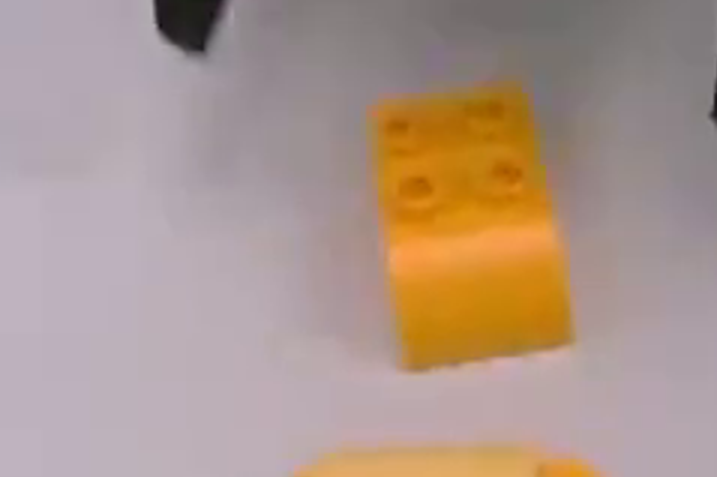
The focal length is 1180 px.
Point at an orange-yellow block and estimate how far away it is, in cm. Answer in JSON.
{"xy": [469, 232], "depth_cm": 21.2}
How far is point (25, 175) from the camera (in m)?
0.258
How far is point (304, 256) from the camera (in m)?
0.238
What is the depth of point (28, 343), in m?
0.231
